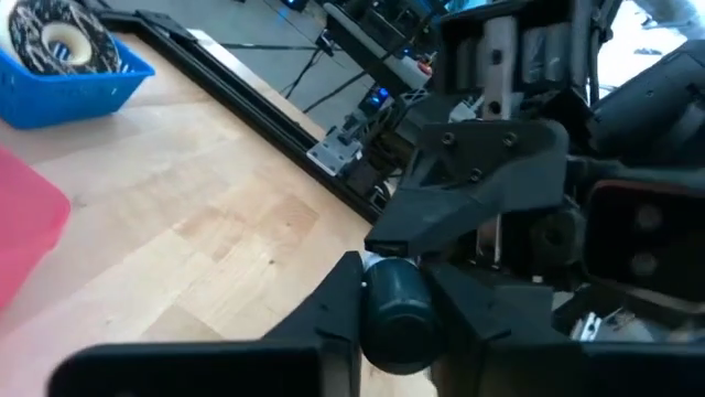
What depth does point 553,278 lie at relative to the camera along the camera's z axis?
15.2 centimetres

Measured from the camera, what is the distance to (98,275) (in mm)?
223

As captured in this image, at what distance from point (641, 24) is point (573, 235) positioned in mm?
4886

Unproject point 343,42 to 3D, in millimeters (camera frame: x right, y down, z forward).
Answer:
(-31, -412, 913)

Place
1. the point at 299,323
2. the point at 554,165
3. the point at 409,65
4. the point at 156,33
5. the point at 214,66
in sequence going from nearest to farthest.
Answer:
the point at 299,323 < the point at 554,165 < the point at 156,33 < the point at 214,66 < the point at 409,65

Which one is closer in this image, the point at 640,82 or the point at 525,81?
the point at 525,81

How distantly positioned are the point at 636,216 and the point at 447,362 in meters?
0.115

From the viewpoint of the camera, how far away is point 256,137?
18.72 inches

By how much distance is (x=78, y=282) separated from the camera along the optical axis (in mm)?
212

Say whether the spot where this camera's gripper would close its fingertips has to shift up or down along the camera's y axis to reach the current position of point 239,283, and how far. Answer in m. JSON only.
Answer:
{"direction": "down", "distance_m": 0.046}

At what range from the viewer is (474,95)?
16.5cm

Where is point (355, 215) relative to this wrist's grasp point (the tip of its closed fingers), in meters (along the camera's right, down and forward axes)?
(-0.010, -0.002, 0.379)

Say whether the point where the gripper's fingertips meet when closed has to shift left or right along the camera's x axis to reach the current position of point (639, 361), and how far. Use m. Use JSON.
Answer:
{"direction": "right", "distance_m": 0.019}

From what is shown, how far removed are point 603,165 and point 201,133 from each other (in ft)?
1.256

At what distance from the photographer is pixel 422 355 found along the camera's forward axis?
7.4cm

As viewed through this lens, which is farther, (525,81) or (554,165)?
(525,81)

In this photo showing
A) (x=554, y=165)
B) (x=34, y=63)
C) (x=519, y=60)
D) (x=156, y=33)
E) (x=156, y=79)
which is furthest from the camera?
(x=156, y=33)

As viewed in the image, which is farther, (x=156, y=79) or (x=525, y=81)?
(x=156, y=79)

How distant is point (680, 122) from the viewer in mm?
170

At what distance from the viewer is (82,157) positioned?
0.279 m

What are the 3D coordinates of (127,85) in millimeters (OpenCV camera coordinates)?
(-200, -103, 310)

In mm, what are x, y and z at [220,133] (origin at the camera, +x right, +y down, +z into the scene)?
(-162, -83, 428)

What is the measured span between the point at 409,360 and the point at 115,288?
8.73 inches

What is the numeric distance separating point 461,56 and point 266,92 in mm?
491

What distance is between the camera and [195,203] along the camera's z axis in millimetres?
319

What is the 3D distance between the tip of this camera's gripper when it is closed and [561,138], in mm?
75

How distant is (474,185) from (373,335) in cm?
6.8
